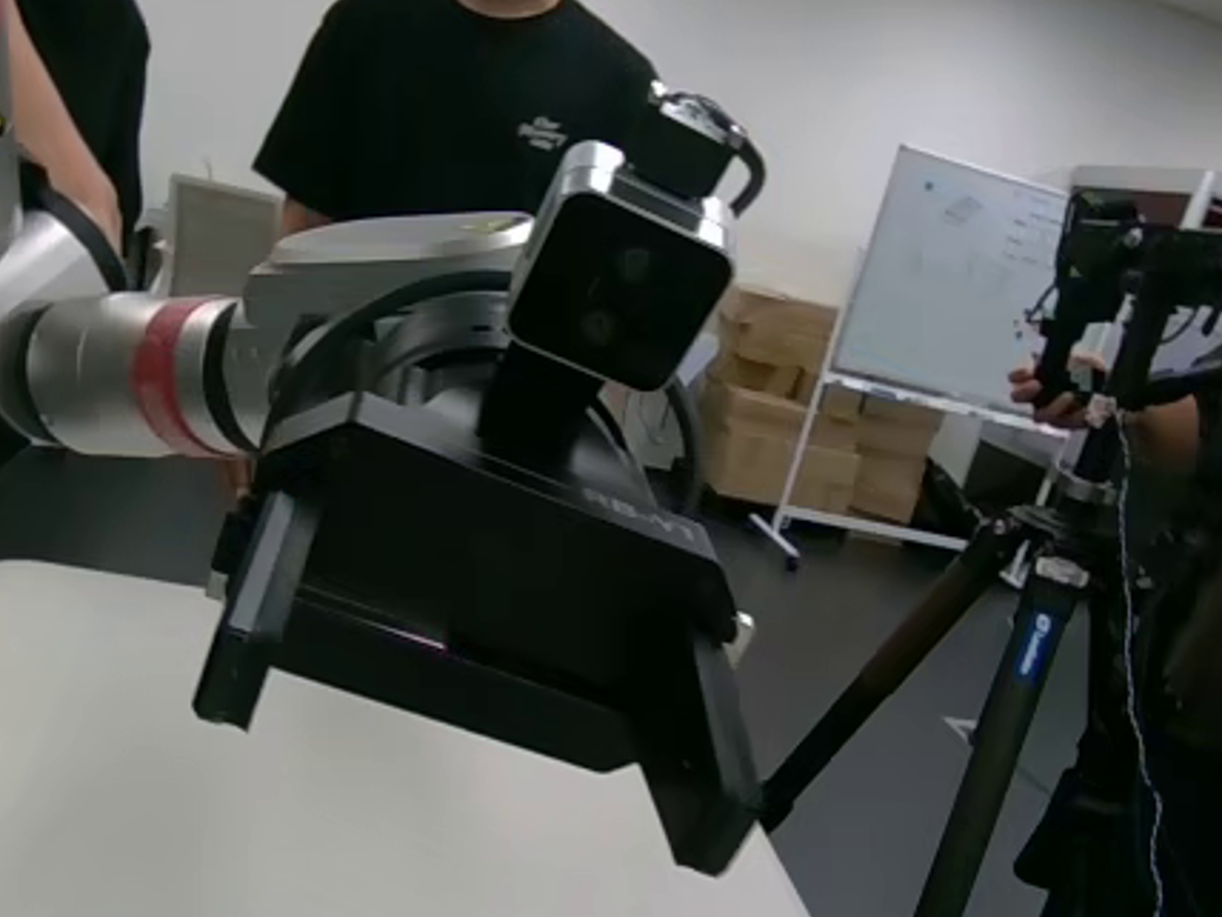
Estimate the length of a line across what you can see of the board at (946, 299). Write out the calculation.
Actual span ≈ 88.0 cm
Edges: (922, 389), (983, 168)
Span in the image = √((983 - 922)² + (389 - 168)²) = 229 px
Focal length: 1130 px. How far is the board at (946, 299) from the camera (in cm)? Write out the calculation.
Depth = focal length × actual span / span in the image = 1130 × 88.0 / 229 = 434.2 cm
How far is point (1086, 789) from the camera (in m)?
1.006
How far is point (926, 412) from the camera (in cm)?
523.1
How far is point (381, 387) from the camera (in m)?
0.296
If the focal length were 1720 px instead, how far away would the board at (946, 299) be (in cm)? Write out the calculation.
Depth = focal length × actual span / span in the image = 1720 × 88.0 / 229 = 661.0 cm
